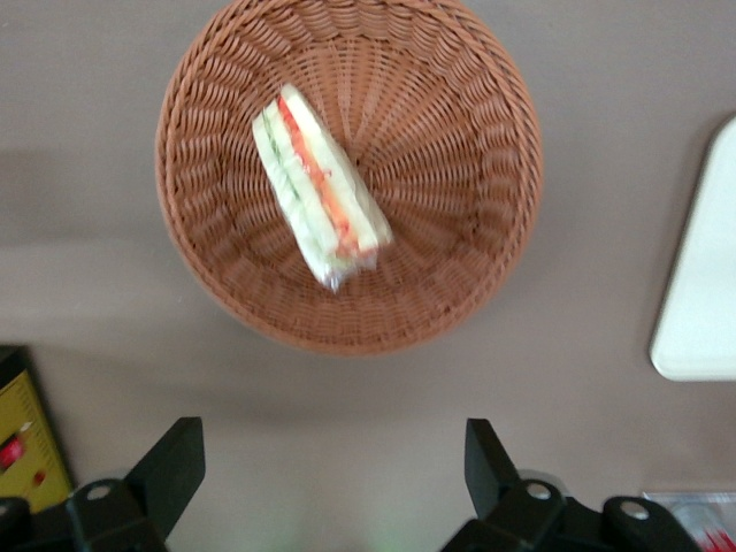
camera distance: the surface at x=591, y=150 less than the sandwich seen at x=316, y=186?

No.

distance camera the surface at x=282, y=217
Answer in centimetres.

Roughly 38.8 centimeters.

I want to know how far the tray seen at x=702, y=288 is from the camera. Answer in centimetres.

Roughly 43.0 centimeters.

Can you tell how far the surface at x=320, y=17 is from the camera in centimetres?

Roughly 31.2 centimeters.

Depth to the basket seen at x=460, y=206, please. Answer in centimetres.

Roughly 38.6 centimeters.

